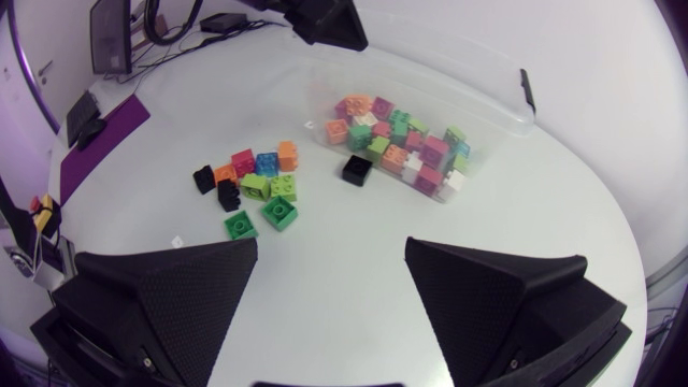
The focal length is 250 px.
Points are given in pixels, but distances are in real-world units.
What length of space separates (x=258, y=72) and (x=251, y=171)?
12.95 inches

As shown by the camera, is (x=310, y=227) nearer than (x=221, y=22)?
Yes

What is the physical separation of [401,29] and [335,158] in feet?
0.762

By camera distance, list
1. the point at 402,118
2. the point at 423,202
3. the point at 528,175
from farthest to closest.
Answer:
the point at 528,175 > the point at 423,202 > the point at 402,118

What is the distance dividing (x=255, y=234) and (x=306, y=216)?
0.069 m

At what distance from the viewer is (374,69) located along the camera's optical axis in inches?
8.38

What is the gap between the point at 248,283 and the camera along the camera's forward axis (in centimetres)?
25.4

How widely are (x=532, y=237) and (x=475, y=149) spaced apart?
0.205 meters

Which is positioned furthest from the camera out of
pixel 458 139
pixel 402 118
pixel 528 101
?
pixel 402 118

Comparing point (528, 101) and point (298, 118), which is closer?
point (528, 101)

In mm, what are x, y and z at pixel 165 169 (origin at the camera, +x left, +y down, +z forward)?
(299, -21, 358)

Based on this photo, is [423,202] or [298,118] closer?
[423,202]

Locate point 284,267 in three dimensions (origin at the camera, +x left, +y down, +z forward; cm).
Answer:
(5.8, 10.0, 26.8)

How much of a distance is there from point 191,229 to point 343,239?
8.19 inches

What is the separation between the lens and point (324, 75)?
0.900 feet

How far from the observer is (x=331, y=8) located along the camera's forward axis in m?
0.135

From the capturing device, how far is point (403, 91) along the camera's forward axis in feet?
0.739

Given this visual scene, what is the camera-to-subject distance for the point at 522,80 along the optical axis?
0.662 ft

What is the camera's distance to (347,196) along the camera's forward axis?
327 mm

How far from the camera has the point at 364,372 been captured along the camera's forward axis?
19.5 centimetres

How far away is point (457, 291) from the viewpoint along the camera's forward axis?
0.208 feet

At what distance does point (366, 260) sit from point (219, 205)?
211 mm

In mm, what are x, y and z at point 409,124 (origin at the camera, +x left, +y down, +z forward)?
(-83, -63, 257)
